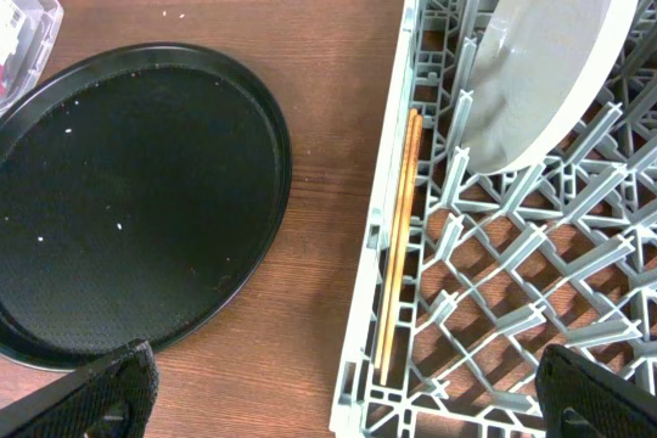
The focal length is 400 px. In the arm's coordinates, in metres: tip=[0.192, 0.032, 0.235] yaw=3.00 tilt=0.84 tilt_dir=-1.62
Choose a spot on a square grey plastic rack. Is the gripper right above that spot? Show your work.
Square grey plastic rack: pixel (632, 273)
Spot straight below the gripper: (372, 379)
Offset right in the picture ~ 0.210 m
Offset up in the picture ~ 0.080 m
Picture right, in the arm's axes = (cos(yaw), sin(yaw)) = (cos(3.00), sin(3.00)) = (-0.990, 0.141)
Picture up, in the arm's axes = (-sin(yaw), cos(yaw)) = (-0.141, -0.990)
Move = offset right * picture right + offset up * picture up = 0.210 * (-0.990, 0.141) + 0.080 * (-0.141, -0.990) = (-0.219, -0.050) m
Goal = tip + move = (0.192, 0.032) + (-0.219, -0.050) = (-0.027, -0.018) m
Length of the move = sqrt((-0.219)**2 + (-0.050)**2) = 0.225 m
Lined up (within 0.02 m)? 0.225 >= 0.02, so no
